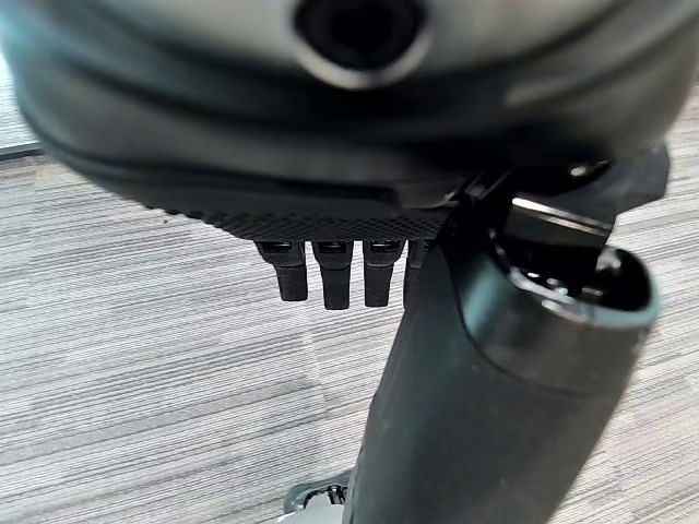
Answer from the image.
Out of pixel (x=299, y=215) and pixel (x=166, y=326), which one is the farther away? Pixel (x=166, y=326)
Tell me how far it is between pixel (x=449, y=329) and pixel (x=547, y=461). 30 mm
Depth of pixel (x=547, y=461) from the viewer? 62 mm
What's the camera's distance to pixel (x=671, y=435)? 695 mm
